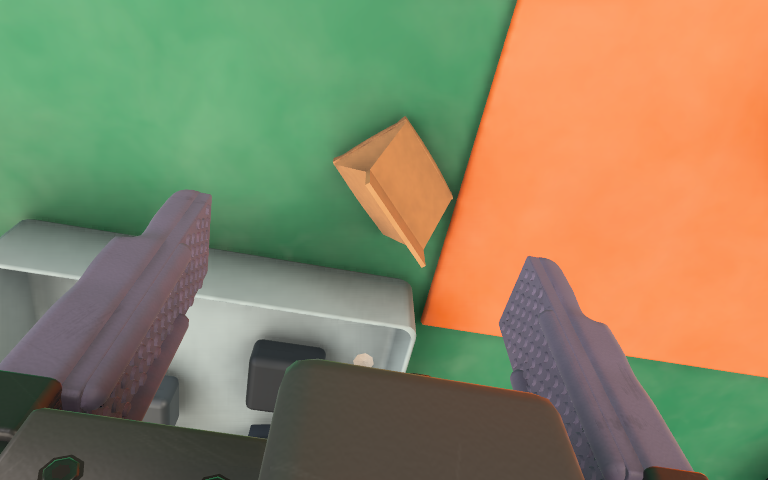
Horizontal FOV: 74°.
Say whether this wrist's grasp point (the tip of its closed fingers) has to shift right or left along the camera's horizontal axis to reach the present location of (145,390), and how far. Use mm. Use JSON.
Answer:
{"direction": "left", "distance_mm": 47}

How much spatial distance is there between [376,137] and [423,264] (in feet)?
0.223

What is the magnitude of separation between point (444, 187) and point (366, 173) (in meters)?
0.058

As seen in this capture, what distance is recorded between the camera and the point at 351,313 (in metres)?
0.260

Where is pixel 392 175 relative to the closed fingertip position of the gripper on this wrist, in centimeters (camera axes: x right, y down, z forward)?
(0.9, -3.7, 7.3)

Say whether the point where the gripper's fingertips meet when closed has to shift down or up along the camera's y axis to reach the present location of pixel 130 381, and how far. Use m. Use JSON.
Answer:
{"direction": "down", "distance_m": 0.022}

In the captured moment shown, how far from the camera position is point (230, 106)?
0.811ft

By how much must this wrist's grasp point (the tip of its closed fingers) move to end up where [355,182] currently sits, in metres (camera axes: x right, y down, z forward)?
(-0.008, -0.035, 0.089)

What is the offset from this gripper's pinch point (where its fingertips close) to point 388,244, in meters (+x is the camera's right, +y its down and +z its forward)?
(0.008, -0.005, 0.129)

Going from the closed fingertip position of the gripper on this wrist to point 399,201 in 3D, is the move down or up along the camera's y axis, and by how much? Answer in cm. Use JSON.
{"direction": "up", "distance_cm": 2.5}

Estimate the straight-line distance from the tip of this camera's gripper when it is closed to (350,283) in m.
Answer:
0.126

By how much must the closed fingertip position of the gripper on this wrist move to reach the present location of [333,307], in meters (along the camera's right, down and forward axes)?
(-0.020, 0.027, 0.103)

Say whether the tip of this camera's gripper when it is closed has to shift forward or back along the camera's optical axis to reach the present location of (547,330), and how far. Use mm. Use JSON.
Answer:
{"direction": "back", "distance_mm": 30}

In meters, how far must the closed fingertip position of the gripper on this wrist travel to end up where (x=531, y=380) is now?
0.058

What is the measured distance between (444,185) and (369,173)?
0.192 ft

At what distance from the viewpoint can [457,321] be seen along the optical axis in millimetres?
308

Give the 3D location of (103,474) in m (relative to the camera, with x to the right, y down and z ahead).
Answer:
(-0.034, 0.028, 0.061)

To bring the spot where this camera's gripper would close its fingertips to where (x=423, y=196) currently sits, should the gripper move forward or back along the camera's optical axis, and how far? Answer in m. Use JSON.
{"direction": "forward", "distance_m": 0.089}

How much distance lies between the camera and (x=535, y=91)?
239mm

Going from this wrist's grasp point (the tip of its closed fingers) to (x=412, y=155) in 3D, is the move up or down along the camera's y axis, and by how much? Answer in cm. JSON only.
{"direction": "up", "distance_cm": 4.8}
